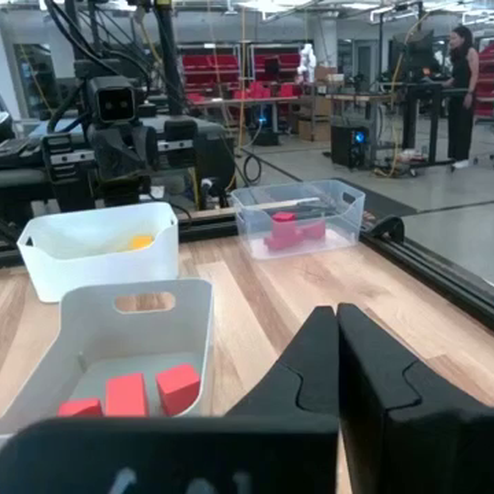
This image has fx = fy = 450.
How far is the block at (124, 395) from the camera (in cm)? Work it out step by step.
Actual span ≈ 3.1 cm
Endpoints: (106, 395), (146, 395)
Span in the image = 146 - 106 = 40 px
Depth = focal length × actual span / span in the image = 450 × 3.1 / 40 = 34.9 cm
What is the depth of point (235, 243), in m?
0.740
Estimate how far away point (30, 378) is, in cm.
32.5
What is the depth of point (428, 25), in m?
4.614
